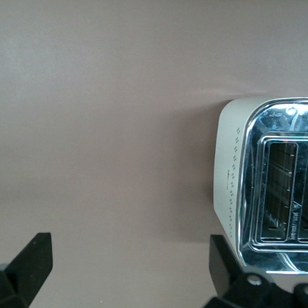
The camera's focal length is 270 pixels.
<question>Which way to the toaster located at (288, 183) from the tool tip, left or right?</question>
<answer>right</answer>
<question>what depth is the toaster located at (288, 183) at</question>
<answer>361mm</answer>
